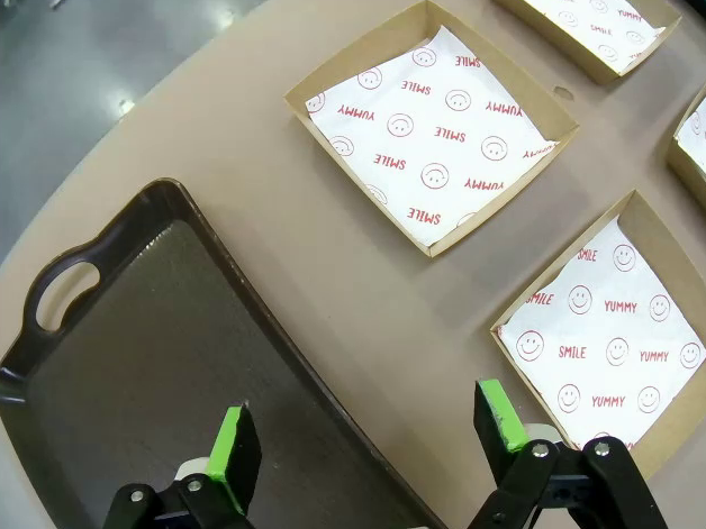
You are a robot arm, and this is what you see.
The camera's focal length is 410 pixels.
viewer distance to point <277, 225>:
26.4 cm
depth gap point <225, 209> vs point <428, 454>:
4.6 cm
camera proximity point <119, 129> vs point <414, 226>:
point <414, 226>
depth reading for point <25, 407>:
26.9 cm
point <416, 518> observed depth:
21.4 cm
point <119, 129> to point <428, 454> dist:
35.1 cm
